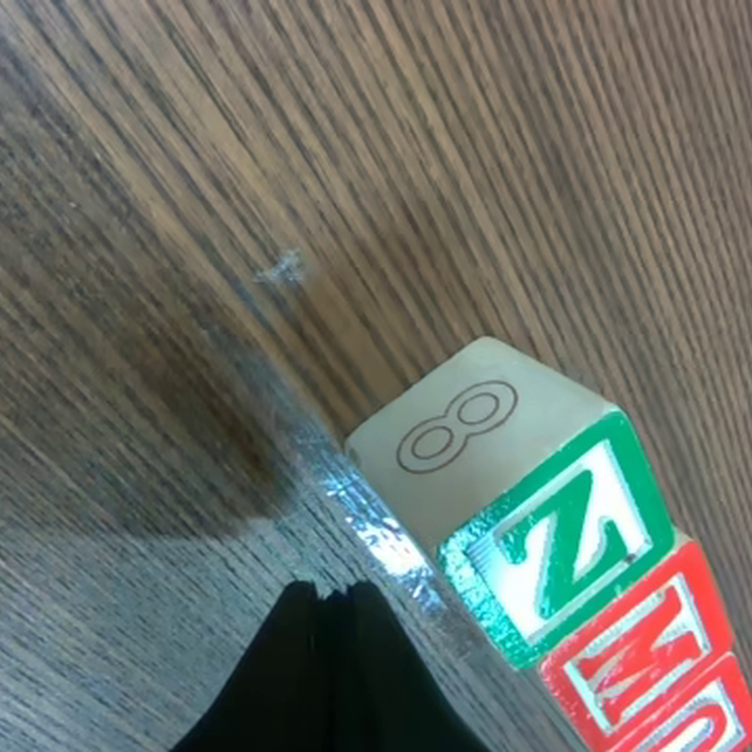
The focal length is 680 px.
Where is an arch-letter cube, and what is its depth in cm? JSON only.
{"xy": [502, 462], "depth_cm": 8.3}
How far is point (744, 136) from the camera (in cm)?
11.5
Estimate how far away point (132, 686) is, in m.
0.109
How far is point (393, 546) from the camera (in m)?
0.117
